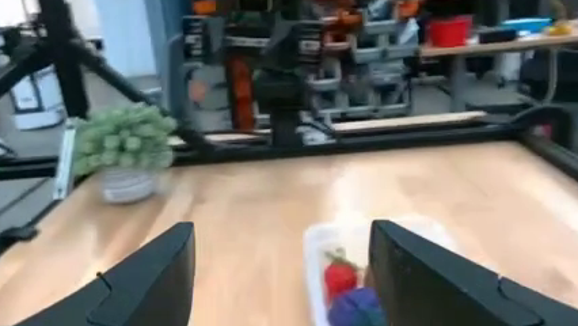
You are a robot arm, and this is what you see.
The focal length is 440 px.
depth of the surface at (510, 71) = 3.46 m
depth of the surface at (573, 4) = 2.78 m
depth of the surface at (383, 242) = 0.10 m
